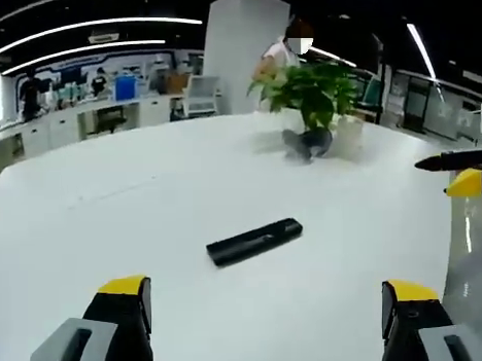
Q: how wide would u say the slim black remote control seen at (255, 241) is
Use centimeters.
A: 4 cm
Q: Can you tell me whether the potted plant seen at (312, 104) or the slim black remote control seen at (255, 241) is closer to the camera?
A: the slim black remote control
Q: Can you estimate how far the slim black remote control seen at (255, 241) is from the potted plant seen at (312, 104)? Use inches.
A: 20 in
